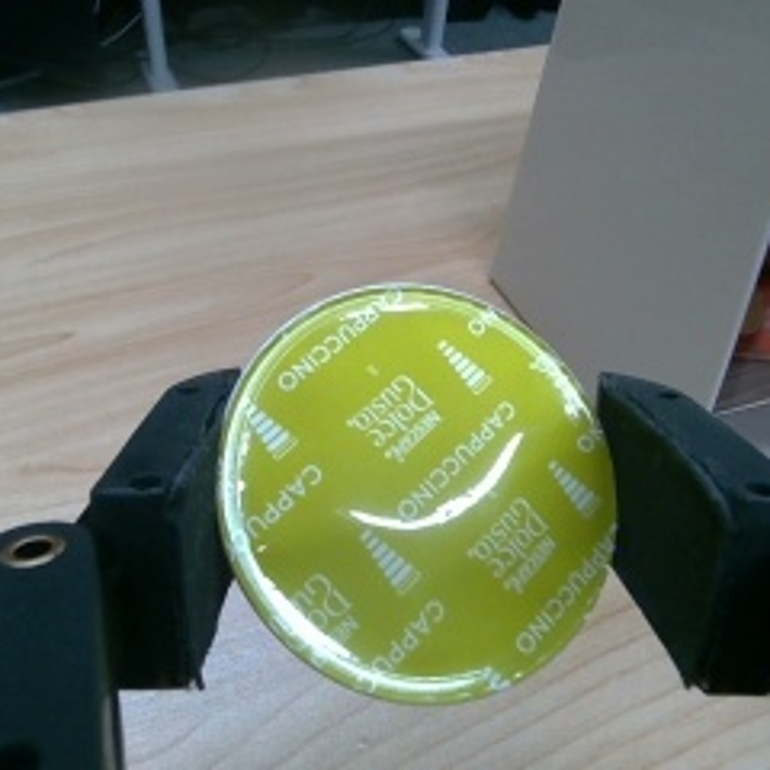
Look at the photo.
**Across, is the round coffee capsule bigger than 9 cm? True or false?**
False

